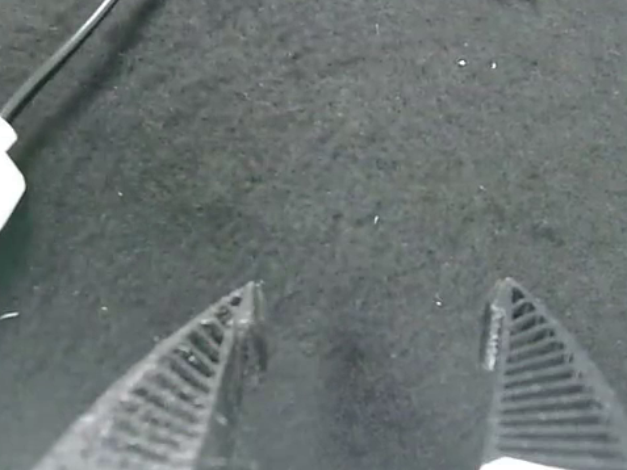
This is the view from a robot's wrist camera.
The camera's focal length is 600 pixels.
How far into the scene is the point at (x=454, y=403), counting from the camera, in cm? It's roughly 15.8 centimetres from the lens.
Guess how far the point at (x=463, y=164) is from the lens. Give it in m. I'd say 0.177 metres.
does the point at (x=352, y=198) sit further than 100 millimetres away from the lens Yep.
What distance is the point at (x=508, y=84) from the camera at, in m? Roughly 0.186 metres.
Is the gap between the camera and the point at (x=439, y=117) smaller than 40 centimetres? Yep.
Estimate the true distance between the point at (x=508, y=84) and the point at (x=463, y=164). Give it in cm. They're about 3.2 centimetres apart.
